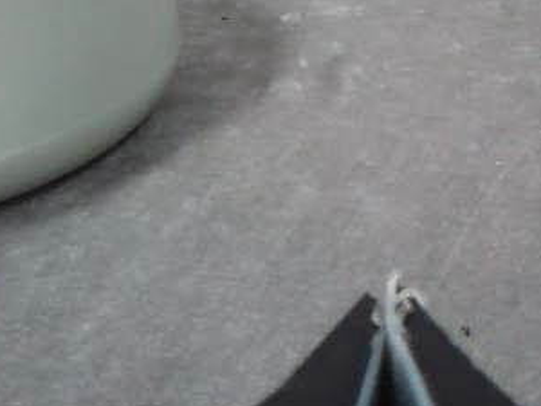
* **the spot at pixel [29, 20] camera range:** 12.1 inches.
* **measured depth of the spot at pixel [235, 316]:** 11.9 inches.
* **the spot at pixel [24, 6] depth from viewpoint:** 12.0 inches.
